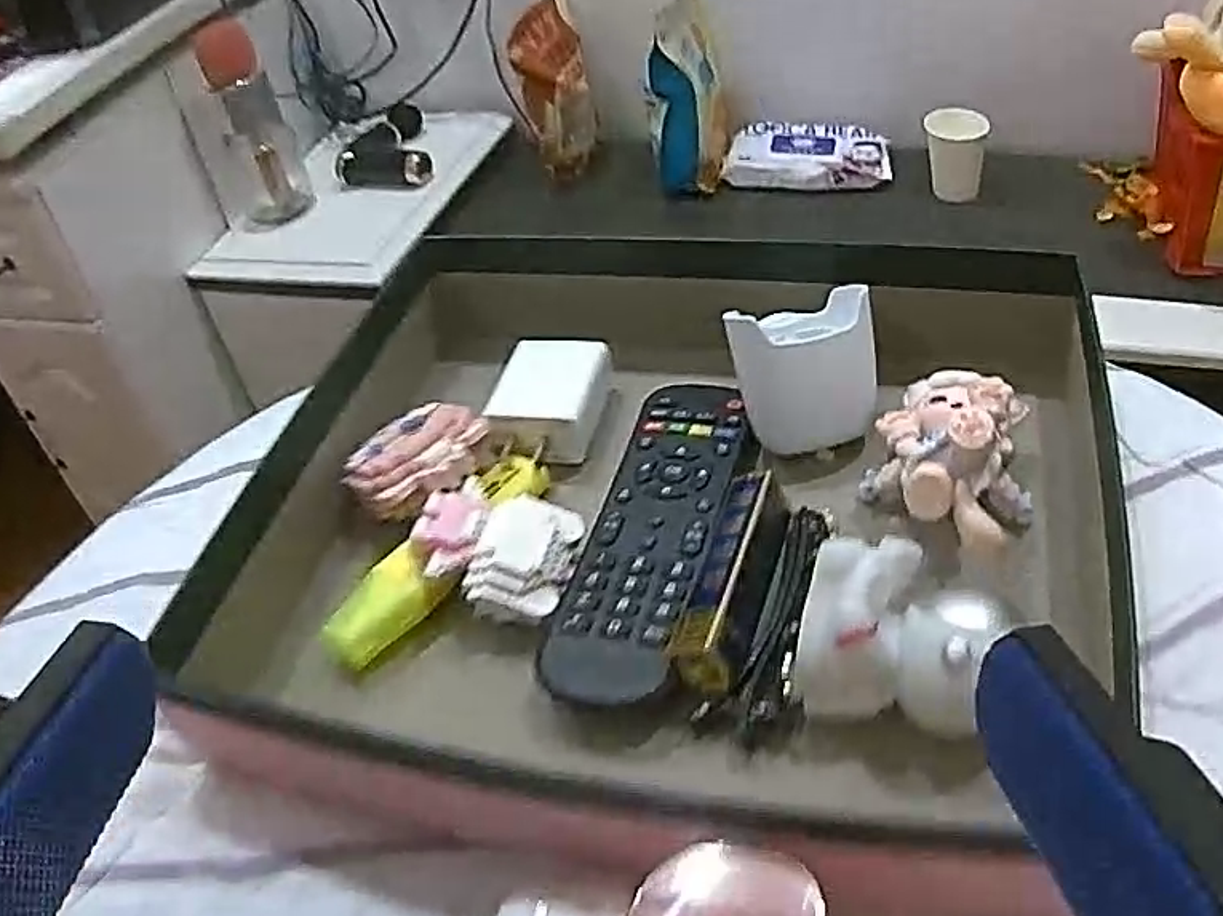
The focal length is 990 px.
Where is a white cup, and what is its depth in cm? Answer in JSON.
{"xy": [796, 374], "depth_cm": 33.9}
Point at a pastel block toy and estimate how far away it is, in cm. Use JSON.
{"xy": [413, 451], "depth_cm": 35.3}
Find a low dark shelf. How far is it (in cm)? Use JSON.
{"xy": [897, 203], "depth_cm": 105.1}
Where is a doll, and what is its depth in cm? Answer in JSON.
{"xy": [945, 451], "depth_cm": 29.1}
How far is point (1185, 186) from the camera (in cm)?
83.7
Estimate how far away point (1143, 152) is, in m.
1.034
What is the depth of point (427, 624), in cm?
33.4
